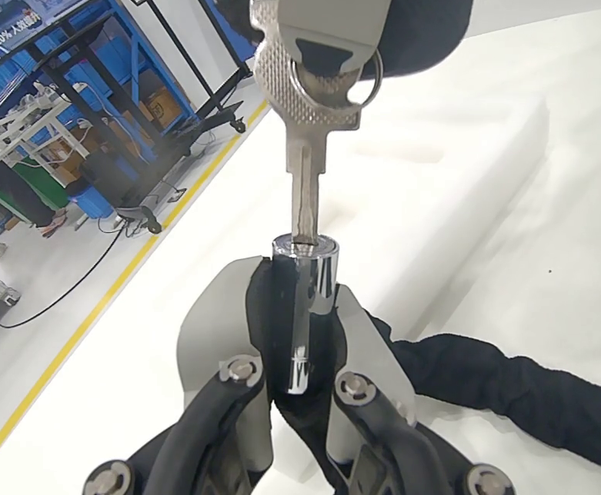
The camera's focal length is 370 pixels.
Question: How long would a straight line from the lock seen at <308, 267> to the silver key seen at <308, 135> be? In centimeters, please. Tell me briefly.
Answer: Close to 3.6 centimetres.

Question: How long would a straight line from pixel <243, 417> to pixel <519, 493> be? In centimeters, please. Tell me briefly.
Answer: Close to 14.3 centimetres.

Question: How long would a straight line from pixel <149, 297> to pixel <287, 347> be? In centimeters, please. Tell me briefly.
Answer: Close to 23.0 centimetres.

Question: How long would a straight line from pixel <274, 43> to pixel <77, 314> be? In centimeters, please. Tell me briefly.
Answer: Close to 224.6 centimetres.

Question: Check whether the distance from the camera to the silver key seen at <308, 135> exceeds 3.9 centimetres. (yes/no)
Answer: Yes.

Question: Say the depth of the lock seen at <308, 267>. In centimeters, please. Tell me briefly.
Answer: 10.7 centimetres from the camera.

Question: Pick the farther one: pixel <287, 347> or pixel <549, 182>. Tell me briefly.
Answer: Pixel <549, 182> is farther.

